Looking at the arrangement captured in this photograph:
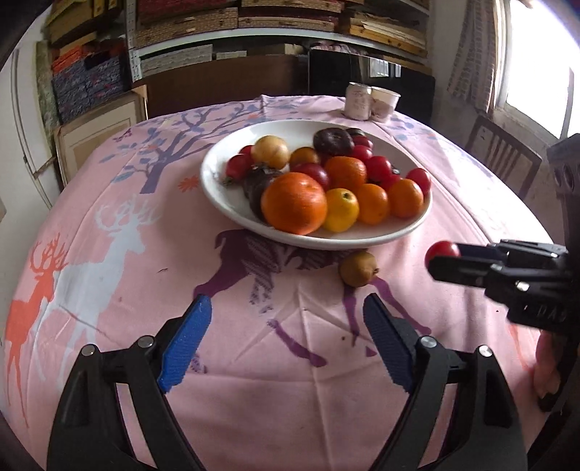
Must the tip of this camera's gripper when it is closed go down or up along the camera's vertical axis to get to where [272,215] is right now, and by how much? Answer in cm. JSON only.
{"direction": "up", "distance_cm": 5.0}

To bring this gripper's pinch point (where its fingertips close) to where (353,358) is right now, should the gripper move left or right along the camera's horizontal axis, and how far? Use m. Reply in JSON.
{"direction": "right", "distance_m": 0.043}

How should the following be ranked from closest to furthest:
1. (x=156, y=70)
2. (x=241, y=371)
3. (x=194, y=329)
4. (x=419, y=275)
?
(x=194, y=329), (x=241, y=371), (x=419, y=275), (x=156, y=70)

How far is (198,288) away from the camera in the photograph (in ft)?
0.521

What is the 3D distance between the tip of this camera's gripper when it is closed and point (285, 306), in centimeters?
2.5

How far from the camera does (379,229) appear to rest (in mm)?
185

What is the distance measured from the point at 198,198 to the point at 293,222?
5.39 inches

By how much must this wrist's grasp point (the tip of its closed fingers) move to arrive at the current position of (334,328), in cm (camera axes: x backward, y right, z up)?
(-1.0, 3.2, -2.6)

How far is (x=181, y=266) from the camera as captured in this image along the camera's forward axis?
0.561 ft

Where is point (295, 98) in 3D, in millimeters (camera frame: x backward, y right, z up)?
(-570, 27, 420)

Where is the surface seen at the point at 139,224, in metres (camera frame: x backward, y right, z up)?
(-0.202, -0.158, 0.015)

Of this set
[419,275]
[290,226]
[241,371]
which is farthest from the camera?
[419,275]

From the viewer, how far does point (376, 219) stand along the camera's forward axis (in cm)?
18.7

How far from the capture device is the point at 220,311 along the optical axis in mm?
147

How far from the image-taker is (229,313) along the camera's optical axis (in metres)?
0.146

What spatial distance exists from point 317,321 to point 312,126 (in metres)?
0.290

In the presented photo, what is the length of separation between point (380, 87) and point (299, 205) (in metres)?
1.375

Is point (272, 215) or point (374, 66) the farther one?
point (374, 66)

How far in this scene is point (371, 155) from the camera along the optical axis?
0.736ft

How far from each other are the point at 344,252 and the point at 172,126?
482 millimetres

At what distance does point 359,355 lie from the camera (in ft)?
0.413

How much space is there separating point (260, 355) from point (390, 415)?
0.309 feet

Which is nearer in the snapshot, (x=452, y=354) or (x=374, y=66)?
(x=452, y=354)

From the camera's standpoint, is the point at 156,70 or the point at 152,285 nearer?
the point at 152,285

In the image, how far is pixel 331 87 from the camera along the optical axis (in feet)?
3.269

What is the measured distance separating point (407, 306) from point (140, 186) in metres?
0.334

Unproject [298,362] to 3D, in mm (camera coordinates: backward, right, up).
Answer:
(-124, 7, -77)
